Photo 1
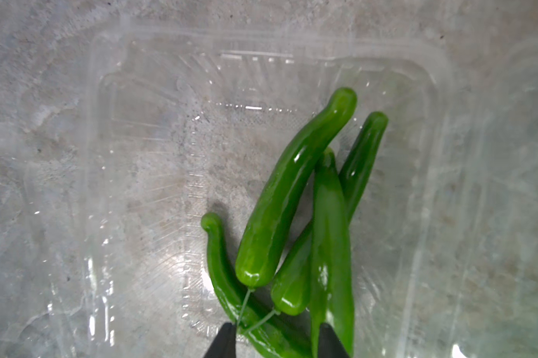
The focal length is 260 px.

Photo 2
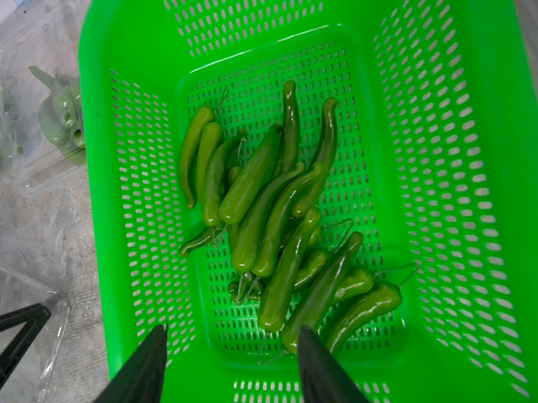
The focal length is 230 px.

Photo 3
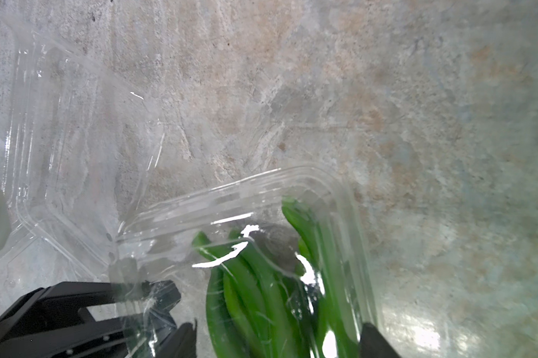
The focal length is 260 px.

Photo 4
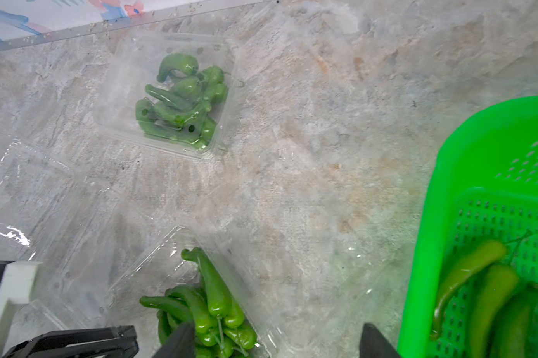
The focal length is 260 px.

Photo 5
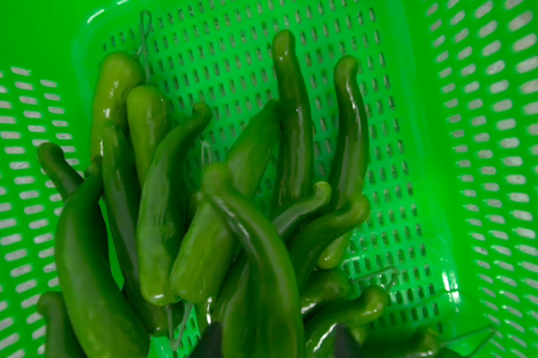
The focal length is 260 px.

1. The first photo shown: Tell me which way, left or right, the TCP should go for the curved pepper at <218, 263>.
left
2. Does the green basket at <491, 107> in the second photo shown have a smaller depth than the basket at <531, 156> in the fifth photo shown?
no
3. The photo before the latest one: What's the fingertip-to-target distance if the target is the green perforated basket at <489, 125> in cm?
18.9
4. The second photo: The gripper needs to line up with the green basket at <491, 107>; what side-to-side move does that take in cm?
13.4 right
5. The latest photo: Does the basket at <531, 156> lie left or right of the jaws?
right
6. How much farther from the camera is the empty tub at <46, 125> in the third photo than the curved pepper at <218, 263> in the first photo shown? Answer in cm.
12.3
